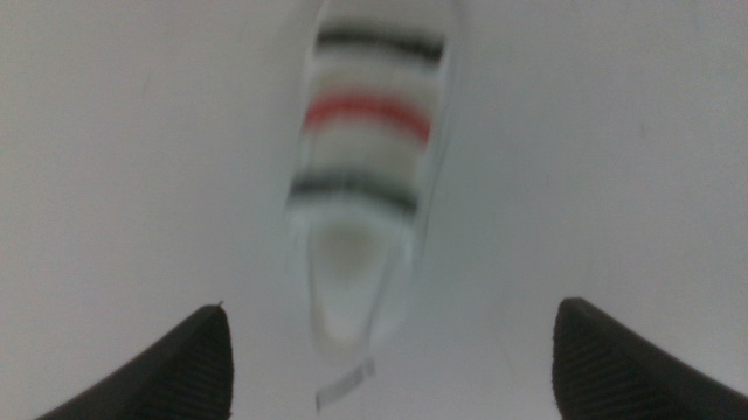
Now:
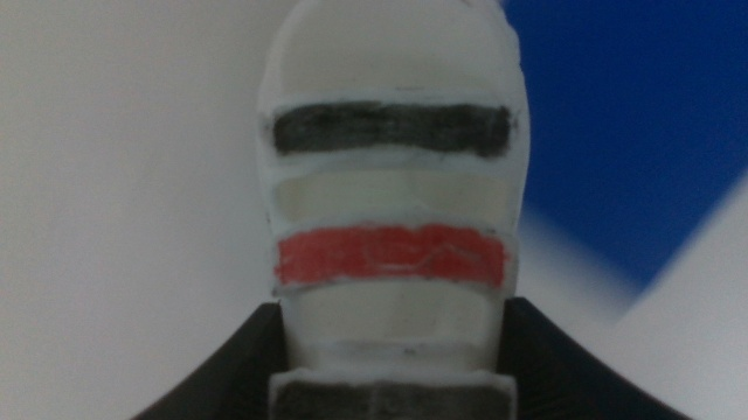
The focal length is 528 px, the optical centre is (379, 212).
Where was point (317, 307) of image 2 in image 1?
moved
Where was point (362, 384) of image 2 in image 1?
moved
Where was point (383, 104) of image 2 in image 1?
moved
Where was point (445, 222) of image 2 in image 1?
moved
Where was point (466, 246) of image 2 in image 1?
moved
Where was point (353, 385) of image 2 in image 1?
moved
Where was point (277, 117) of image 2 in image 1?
moved
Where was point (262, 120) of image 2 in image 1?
moved
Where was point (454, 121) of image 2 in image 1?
moved
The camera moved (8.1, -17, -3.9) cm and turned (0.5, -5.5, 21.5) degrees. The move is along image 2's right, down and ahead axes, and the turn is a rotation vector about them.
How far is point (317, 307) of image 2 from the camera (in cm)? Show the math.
Match in image 1: it moved, so can't triangulate
Estimated depth ≈ 9.1 cm
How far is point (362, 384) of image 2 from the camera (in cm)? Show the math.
Match in image 1: it moved, so can't triangulate
Estimated depth ≈ 8.7 cm
